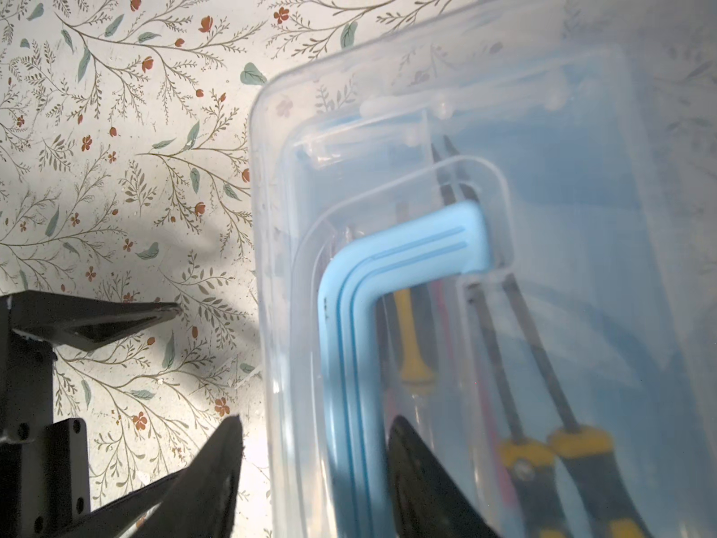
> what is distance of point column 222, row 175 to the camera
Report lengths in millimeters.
250
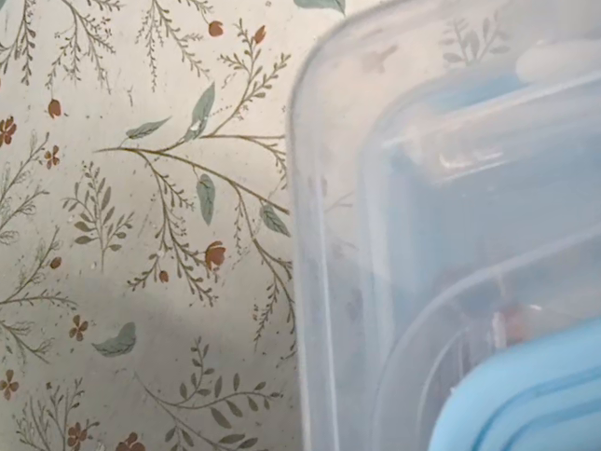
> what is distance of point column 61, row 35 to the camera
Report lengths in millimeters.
390
